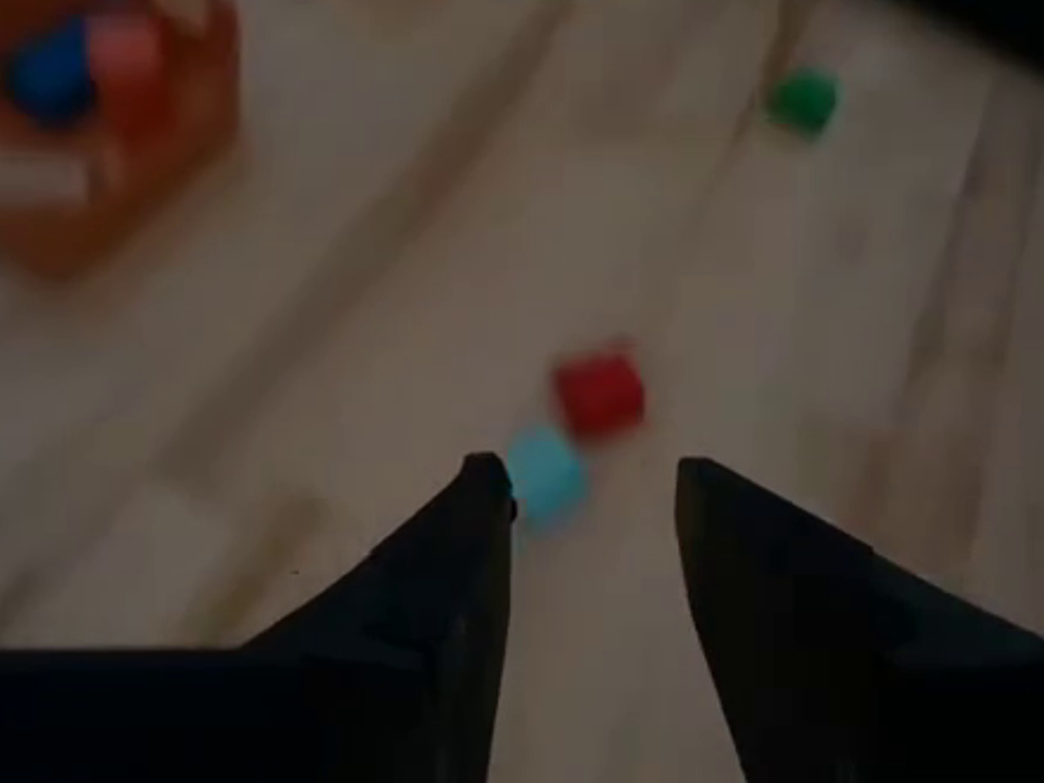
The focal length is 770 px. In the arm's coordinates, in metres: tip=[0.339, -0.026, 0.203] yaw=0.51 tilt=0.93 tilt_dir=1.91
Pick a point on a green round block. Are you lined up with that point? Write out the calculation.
Green round block: pixel (803, 96)
Spot straight below the gripper: (433, 707)
Offset right in the image ≈ 0.192 m
Offset up in the image ≈ 0.336 m
Image right, in the arm's axes = (cos(yaw), sin(yaw)) = (cos(0.51), sin(0.51)) = (0.873, 0.488)
Image up, in the arm's axes = (-sin(yaw), cos(yaw)) = (-0.488, 0.873)
Move = offset right × image right + offset up × image up = 0.192 × (0.873, 0.488) + 0.336 × (-0.488, 0.873) = (0.004, 0.387) m
Target = tip + move = (0.339, -0.026) + (0.004, 0.387) = (0.343, 0.361) m
Distance to move = √(0.004² + 0.387²) = 0.387 m
Lined up (within 0.02 m)? 0.387 ≥ 0.02, so no
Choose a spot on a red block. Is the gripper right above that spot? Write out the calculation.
Red block: pixel (599, 383)
Spot straight below the gripper: (433, 707)
Offset right in the image ≈ 0.059 m
Offset up in the image ≈ 0.128 m
Image right, in the arm's axes = (cos(yaw), sin(yaw)) = (cos(0.51), sin(0.51)) = (0.873, 0.488)
Image up, in the arm's axes = (-sin(yaw), cos(yaw)) = (-0.488, 0.873)
Move = offset right × image right + offset up × image up = 0.059 × (0.873, 0.488) + 0.128 × (-0.488, 0.873) = (-0.011, 0.141) m
Target = tip + move = (0.339, -0.026) + (-0.011, 0.141) = (0.328, 0.115) m
Distance to move = √((-0.011)² + 0.141²) = 0.141 m
Lined up (within 0.02 m)? 0.141 ≥ 0.02, so no
